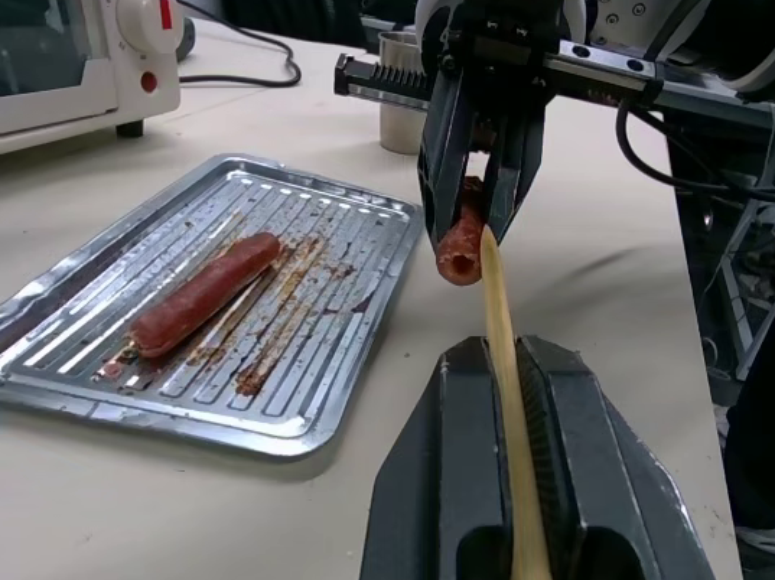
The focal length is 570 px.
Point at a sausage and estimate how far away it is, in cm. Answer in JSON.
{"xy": [175, 318], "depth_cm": 22.0}
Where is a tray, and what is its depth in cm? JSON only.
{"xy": [261, 383], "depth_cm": 21.5}
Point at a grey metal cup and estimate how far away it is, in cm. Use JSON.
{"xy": [399, 123], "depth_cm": 44.9}
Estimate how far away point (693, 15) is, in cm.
25.6
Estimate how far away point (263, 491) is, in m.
0.18
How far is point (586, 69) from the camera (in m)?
0.21
